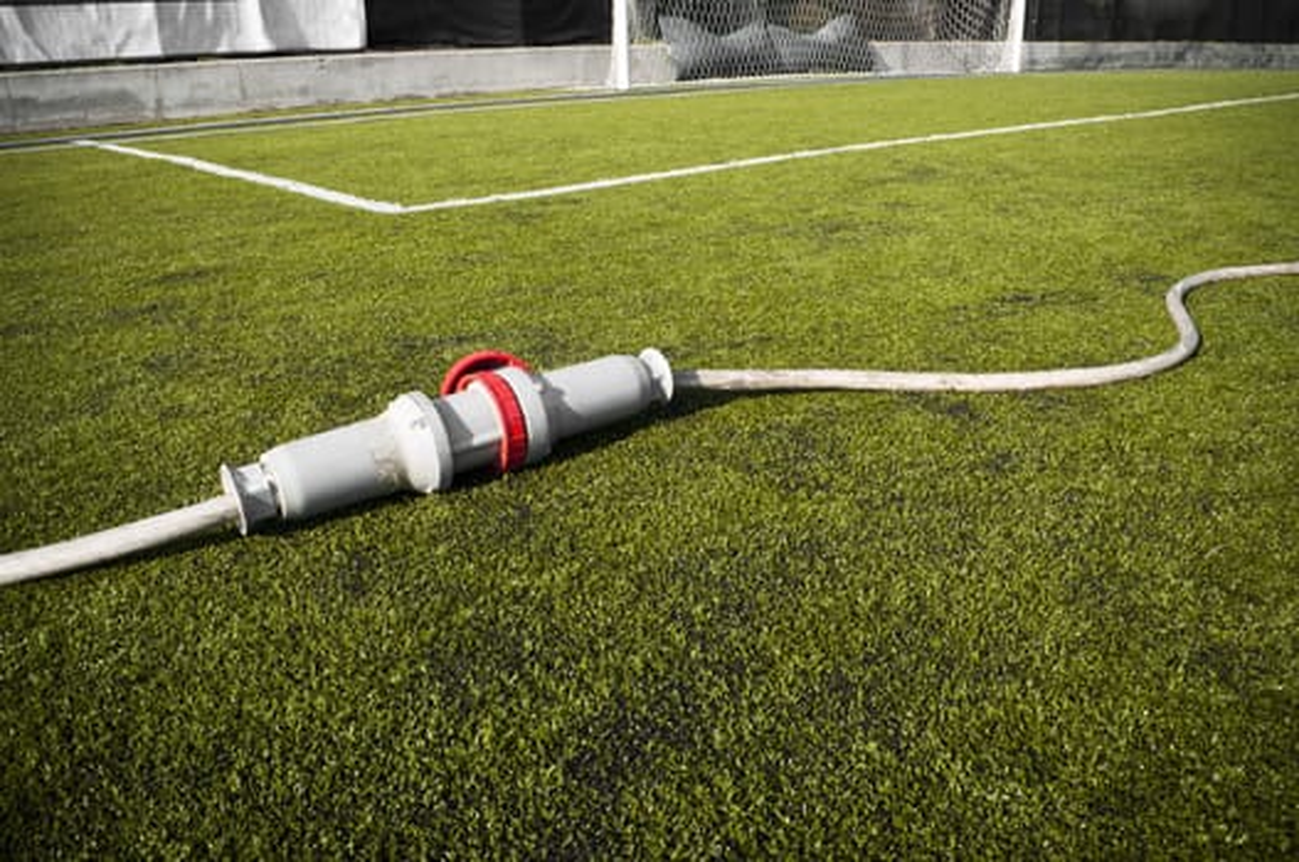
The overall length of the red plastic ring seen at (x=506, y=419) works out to 0.10 meters.
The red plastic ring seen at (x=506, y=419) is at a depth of 1.35 meters.
